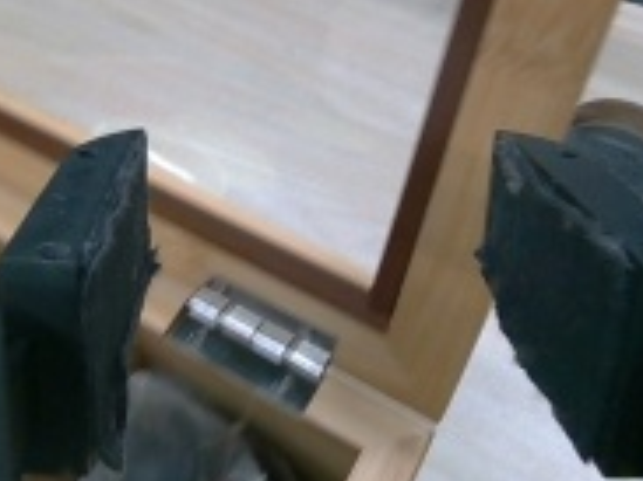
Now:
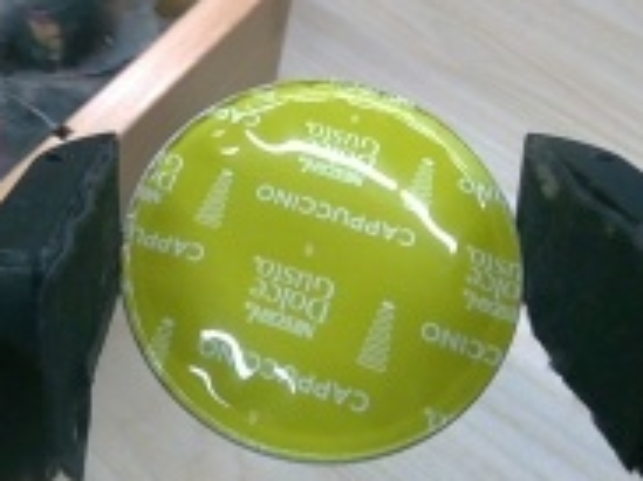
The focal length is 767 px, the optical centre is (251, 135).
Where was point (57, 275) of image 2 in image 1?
on the gripper
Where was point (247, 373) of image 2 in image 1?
out of view
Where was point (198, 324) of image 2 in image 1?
out of view
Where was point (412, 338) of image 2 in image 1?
out of view
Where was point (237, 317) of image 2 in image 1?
out of view
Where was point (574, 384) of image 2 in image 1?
on the gripper
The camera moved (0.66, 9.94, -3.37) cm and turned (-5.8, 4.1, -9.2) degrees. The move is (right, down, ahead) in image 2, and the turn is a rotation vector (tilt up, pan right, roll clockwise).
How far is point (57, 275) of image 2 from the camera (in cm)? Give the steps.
Match in image 1: it moves with the camera, so can't triangulate
Depth ≈ 7.0 cm
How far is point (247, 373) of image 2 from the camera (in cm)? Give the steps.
Match in image 1: out of view, so can't triangulate
Depth ≈ 8.1 cm
